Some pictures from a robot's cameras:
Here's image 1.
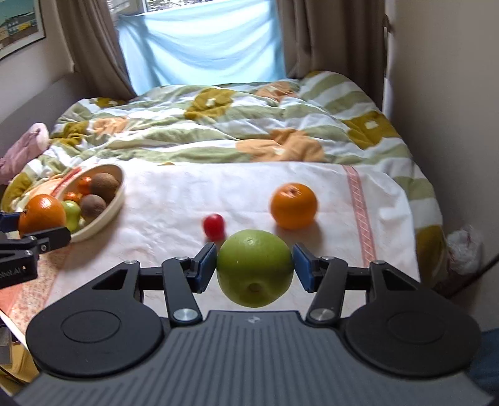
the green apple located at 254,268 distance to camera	0.11 m.
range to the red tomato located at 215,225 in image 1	0.29 m.
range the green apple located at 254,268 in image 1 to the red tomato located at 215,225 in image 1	0.18 m.
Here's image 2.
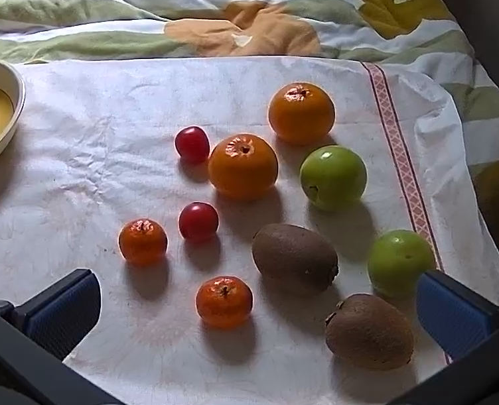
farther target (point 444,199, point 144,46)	Point 144,46.
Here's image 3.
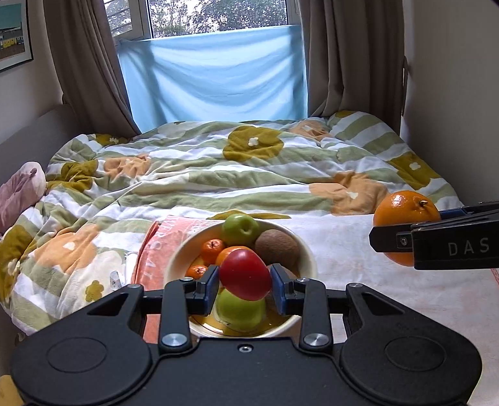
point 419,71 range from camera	0.93 m.
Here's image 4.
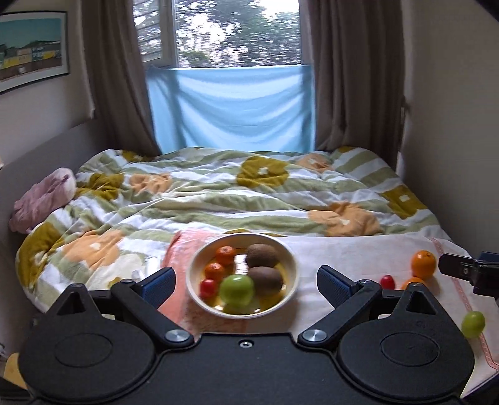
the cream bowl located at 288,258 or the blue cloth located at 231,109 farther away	The blue cloth.
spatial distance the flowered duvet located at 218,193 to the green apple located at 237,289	0.69 m.
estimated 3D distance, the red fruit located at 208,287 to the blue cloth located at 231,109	1.42 m.
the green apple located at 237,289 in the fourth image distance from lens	0.34 m.
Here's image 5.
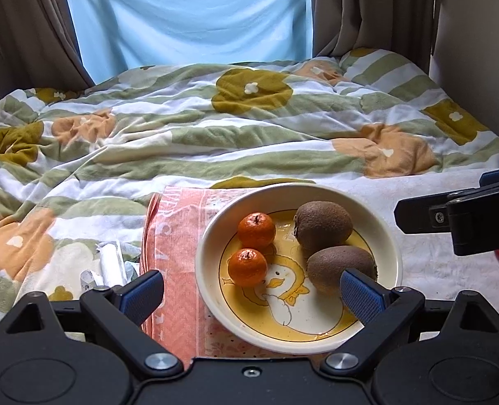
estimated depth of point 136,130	0.87 m.
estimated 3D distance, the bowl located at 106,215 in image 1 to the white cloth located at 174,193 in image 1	0.12 m.
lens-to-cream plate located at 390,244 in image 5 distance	0.28 m.
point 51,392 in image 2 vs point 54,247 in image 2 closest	Point 51,392 in image 2.
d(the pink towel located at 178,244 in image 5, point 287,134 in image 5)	0.55 m.
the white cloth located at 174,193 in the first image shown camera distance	0.37 m.
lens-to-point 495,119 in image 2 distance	0.71 m.
